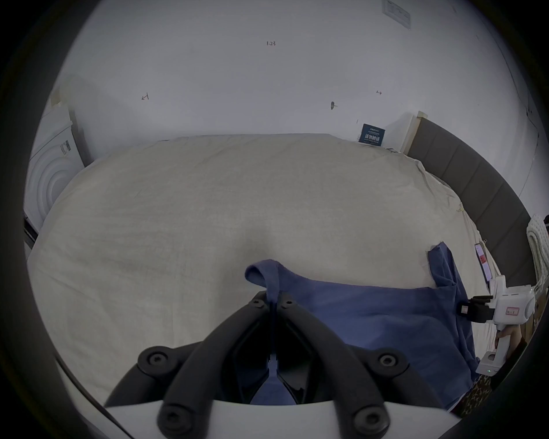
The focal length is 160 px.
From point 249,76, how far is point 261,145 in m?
0.379

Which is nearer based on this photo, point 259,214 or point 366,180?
point 259,214

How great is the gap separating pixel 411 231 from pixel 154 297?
562 mm

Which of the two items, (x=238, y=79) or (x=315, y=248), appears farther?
(x=238, y=79)

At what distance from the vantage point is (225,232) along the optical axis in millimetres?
289

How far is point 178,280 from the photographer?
21.7cm

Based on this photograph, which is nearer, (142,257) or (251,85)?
(142,257)

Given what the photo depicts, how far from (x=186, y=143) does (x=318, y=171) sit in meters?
0.551

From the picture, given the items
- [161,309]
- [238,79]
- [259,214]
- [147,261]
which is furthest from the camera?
[238,79]

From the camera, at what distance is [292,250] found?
27.6 cm

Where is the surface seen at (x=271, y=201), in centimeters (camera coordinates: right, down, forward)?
(-0.6, -4.0, 35.8)

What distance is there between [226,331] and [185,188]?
388 mm

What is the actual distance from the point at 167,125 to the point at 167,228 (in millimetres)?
728

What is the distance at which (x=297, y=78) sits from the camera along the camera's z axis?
583 millimetres

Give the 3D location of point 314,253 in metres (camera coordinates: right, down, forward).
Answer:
(0.070, 0.058, 0.275)

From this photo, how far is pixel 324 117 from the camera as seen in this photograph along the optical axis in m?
0.737

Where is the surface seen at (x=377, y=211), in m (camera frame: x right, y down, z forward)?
(0.265, -0.022, 0.369)

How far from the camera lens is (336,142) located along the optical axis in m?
0.719

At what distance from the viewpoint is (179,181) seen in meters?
0.388

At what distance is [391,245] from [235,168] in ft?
1.456

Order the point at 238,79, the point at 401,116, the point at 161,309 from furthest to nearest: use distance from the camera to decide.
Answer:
the point at 401,116 → the point at 238,79 → the point at 161,309

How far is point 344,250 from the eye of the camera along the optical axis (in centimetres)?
28.3

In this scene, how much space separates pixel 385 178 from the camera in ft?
1.660
